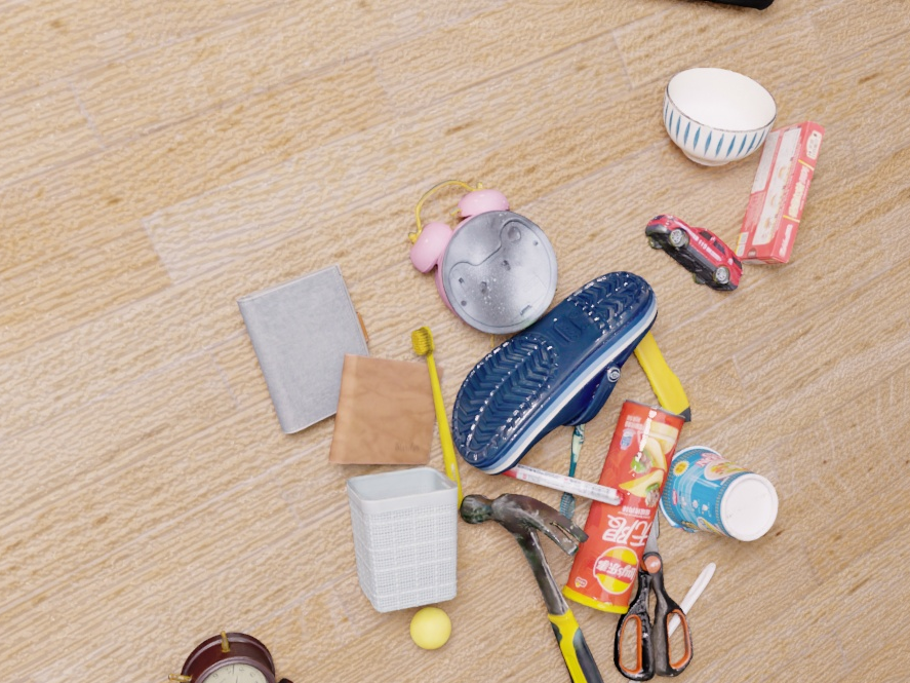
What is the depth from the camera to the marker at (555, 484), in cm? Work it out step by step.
Opposite edges: (509, 469), (621, 500)
True span across the view ~ 11.7 cm
Apparent span = sqrt((621 - 509)**2 + (500 - 469)**2) = 116 px
Focal length ~ 940 px
Distance from the camera = focal length * true span / apparent span = 940 * 11.7 / 116 = 94.8 cm
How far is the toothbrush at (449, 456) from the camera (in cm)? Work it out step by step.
Opposite edges: (423, 326), (459, 505)
True span across the view ~ 17.6 cm
Apparent span = sqrt((459 - 423)**2 + (505 - 326)**2) = 183 px
Distance from the camera = focal length * true span / apparent span = 940 * 17.6 / 183 = 90.4 cm
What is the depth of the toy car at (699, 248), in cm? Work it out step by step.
Opposite edges: (654, 217), (738, 284)
True span across the view ~ 11.6 cm
Apparent span = sqrt((738 - 654)**2 + (284 - 217)**2) = 107 px
Distance from the camera = focal length * true span / apparent span = 940 * 11.6 / 107 = 101.9 cm
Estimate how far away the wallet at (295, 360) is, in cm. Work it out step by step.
Opposite edges: (287, 282), (334, 415)
True span across the view ~ 12.8 cm
Apparent span = sqrt((334 - 287)**2 + (415 - 282)**2) = 141 px
Distance from the camera = focal length * true span / apparent span = 940 * 12.8 / 141 = 85.3 cm
